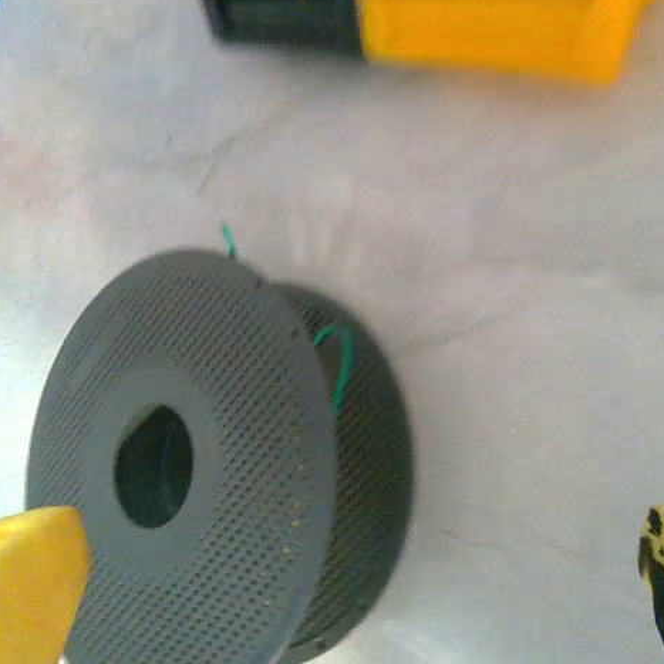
Input: Does the yellow bin located at (566, 30) lie left or right of the jaws?
Output: I'm going with right.
Input: How far forward must the end effector still travel before its fingertips draw even with the yellow bin located at (566, 30)?
Output: 17 centimetres from the fingertips.
Input: vertical offset of the yellow bin located at (566, 30) from the tool axis in the tool frame?
Output: Approximately 8 centimetres up.
